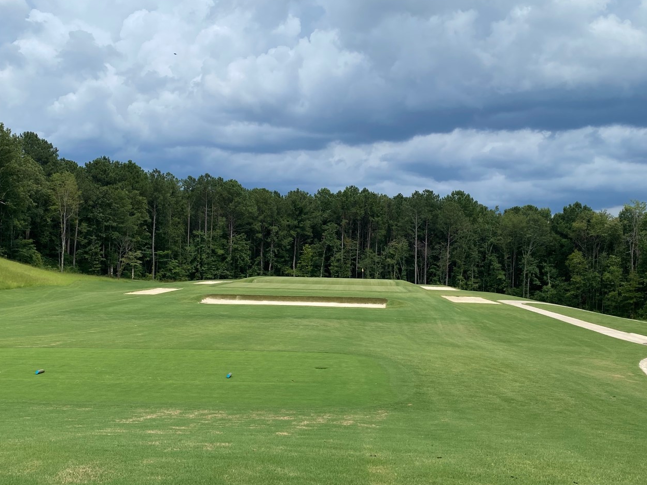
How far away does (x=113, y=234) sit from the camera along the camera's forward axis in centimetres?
7676

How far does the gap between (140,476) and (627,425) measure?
10655 mm

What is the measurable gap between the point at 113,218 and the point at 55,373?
6849 cm

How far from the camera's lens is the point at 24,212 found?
70048 millimetres

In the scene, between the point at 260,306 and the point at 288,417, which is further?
the point at 260,306

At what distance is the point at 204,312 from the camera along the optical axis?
3049 centimetres

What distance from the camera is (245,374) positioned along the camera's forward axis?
48.1ft

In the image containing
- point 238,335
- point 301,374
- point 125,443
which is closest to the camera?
point 125,443

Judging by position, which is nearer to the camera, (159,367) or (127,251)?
(159,367)

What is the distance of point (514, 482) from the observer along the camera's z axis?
6321mm

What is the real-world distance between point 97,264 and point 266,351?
66997 millimetres

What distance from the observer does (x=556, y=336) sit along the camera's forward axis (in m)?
27.2

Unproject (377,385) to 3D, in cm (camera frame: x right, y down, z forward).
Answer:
(159, 420, 1400)

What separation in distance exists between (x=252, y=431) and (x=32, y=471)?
3.88 m

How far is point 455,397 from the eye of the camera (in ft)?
43.1

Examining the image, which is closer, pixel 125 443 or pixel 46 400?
pixel 125 443

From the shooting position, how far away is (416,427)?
9.95m

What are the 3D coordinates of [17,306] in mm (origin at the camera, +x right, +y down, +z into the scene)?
(-21466, 4491, 33378)

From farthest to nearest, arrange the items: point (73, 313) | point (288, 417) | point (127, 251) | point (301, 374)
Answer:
1. point (127, 251)
2. point (73, 313)
3. point (301, 374)
4. point (288, 417)

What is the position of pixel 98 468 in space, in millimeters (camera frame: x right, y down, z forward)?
(-2951, 2966, 6246)

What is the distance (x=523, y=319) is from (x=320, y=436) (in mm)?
27100

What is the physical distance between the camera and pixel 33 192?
68111mm

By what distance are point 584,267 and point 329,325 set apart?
6714cm
